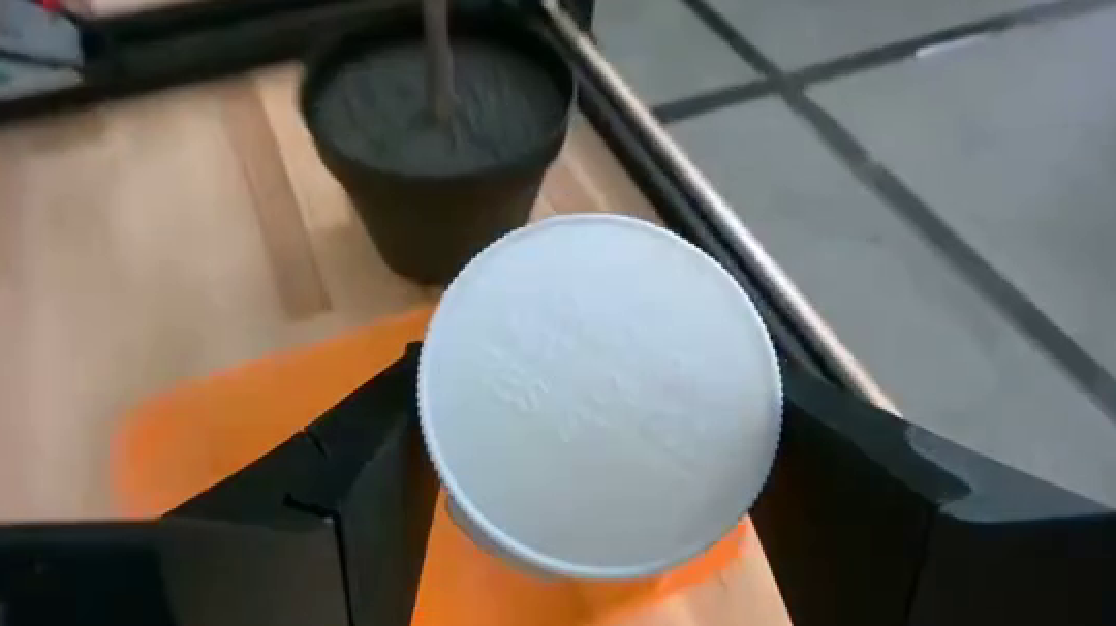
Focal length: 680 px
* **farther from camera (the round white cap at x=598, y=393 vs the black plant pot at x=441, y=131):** The black plant pot
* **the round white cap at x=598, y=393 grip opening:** 46mm
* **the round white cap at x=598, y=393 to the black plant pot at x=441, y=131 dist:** 213mm
